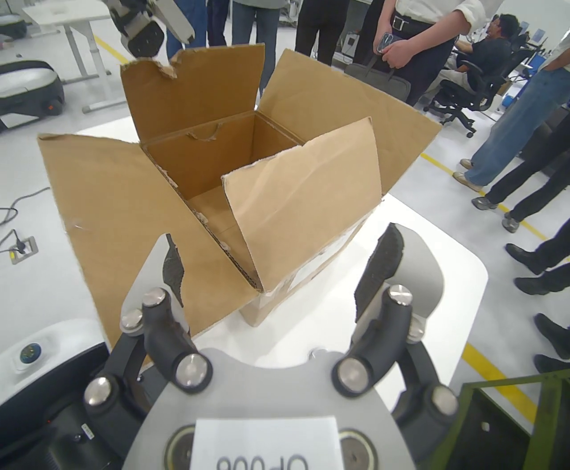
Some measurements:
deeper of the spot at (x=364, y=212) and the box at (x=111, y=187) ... The spot at (x=364, y=212)
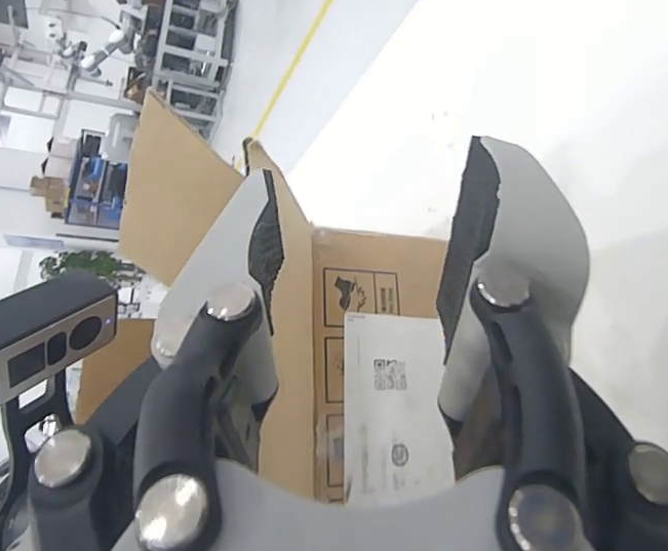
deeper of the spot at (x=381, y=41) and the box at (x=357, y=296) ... The spot at (x=381, y=41)
